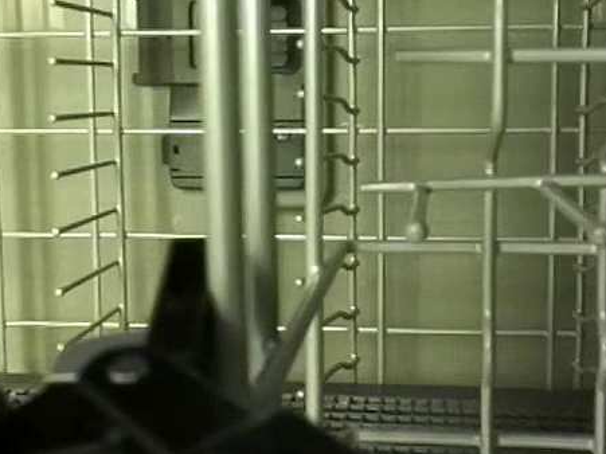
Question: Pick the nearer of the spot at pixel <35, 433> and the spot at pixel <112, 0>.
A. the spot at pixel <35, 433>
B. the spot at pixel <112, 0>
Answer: A.

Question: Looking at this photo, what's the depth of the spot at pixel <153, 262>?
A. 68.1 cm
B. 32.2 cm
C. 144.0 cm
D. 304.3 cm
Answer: A.

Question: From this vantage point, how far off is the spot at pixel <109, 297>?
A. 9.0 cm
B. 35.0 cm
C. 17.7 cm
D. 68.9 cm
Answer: D.

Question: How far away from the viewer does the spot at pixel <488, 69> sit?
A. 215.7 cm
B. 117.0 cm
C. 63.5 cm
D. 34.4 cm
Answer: C.

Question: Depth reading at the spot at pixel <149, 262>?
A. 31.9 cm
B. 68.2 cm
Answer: B.

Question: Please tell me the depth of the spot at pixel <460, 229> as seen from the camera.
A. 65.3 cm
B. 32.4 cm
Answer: A.

